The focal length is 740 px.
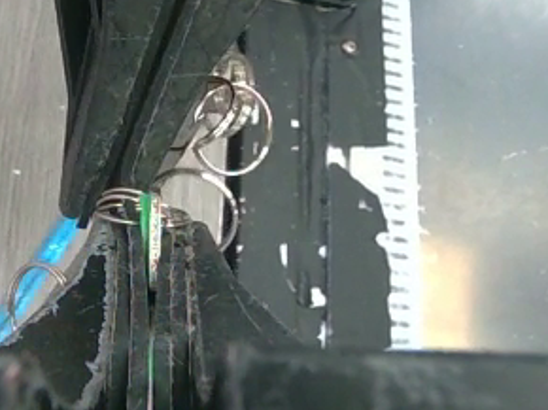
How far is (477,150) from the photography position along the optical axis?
553mm

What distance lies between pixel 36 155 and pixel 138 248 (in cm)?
32.6

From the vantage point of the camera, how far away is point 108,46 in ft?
0.444

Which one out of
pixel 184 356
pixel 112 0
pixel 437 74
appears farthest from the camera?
pixel 437 74

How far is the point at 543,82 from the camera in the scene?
593mm

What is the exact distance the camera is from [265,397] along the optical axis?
0.035 meters

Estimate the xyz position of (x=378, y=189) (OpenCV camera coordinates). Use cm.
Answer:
(6.9, -1.1, 51.2)

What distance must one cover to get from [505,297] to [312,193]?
0.500 ft

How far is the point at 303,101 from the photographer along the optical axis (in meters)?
0.506

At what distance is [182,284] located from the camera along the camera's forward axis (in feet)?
0.348

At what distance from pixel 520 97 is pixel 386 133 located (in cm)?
12.5

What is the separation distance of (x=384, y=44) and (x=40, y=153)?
0.855ft

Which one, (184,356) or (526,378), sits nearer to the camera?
(526,378)

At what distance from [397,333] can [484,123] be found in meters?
0.174

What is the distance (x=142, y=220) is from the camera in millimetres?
134

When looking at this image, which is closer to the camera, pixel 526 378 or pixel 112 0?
pixel 526 378

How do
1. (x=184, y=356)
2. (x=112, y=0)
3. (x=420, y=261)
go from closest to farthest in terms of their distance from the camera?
(x=184, y=356) → (x=112, y=0) → (x=420, y=261)

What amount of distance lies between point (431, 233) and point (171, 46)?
1.331ft

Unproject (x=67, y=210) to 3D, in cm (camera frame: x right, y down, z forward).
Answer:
(-4.4, 0.1, 15.5)

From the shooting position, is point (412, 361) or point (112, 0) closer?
point (412, 361)

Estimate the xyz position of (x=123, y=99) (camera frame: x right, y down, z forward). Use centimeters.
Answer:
(-2.9, -2.1, 14.2)

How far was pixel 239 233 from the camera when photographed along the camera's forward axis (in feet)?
1.533

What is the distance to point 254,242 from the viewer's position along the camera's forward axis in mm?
470
